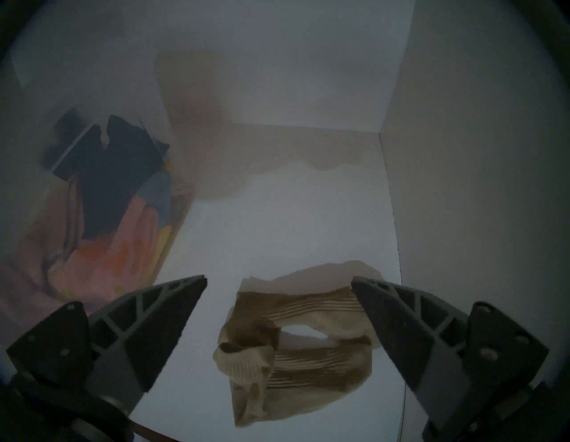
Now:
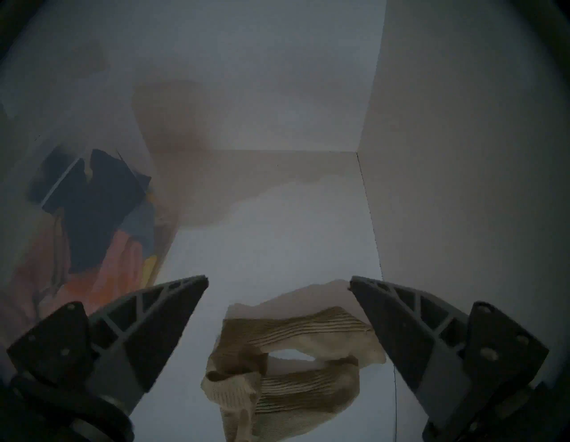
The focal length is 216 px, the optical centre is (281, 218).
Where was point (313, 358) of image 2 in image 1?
[325, 336]
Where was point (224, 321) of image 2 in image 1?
[239, 293]
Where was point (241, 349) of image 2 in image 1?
[255, 322]
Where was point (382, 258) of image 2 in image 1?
[400, 242]
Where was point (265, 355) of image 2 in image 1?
[278, 329]
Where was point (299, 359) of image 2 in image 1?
[311, 336]
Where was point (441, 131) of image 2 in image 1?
[475, 112]
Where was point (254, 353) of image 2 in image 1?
[268, 327]
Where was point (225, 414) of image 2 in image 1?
[236, 387]
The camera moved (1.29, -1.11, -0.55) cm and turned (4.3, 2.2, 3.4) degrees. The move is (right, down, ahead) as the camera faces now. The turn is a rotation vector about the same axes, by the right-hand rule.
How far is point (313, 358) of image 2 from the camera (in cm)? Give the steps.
In image 1: (325, 336)
Lens distortion: too large to triangulate
Depth ≈ 22.8 cm
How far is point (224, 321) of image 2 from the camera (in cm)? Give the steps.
In image 1: (239, 293)
Lens distortion: small
Without the rotation = (239, 293) rotated by (-4.3, -2.2, -3.4) degrees = (234, 315)
Parallax in x = 234 - 224 = 10 px
Pixels from centre = 234 - 281 = -47 px
Depth = (focal length · move right - pixels from centre · move ahead) / parallax = (216 · 1.29 - (-47) · (-0.55)) / 10 = (278.64 - 25.85) / 10 = 252.79 / 10 = 25.3 cm
